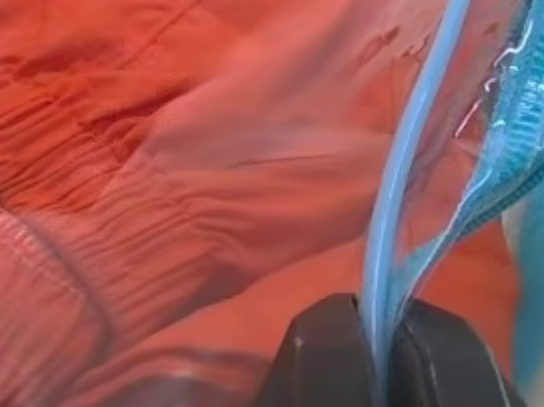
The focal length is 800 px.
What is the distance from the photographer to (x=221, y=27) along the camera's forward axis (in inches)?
7.91

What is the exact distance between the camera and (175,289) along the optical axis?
0.153 meters

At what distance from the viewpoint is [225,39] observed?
0.199 m

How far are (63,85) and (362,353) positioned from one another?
5.38 inches

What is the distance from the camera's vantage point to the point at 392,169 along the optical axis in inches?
3.75

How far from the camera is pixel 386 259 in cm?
9.1

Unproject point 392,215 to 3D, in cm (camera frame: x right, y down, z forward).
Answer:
(1.4, 0.1, 9.2)

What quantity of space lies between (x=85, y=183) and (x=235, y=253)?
0.040m

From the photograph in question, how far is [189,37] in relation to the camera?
0.200 metres

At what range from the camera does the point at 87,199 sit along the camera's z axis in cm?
17.0

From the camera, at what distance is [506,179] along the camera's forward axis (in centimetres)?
10.2

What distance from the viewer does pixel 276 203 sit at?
0.161 meters

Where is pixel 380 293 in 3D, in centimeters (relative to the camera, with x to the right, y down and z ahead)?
(1.2, 1.0, 8.6)

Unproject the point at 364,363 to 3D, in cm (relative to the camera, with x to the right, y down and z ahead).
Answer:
(0.9, 1.5, 7.3)
